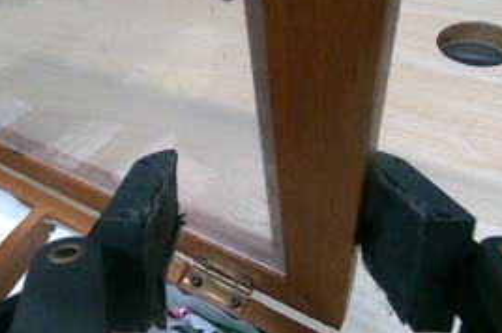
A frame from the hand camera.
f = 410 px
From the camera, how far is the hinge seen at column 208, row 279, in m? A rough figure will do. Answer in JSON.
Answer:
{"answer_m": 0.14}
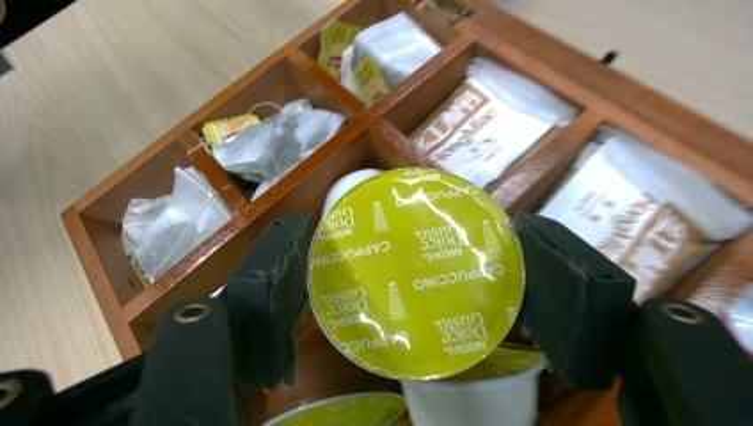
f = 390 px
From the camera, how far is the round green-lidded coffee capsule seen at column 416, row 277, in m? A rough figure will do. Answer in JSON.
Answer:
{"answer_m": 0.09}
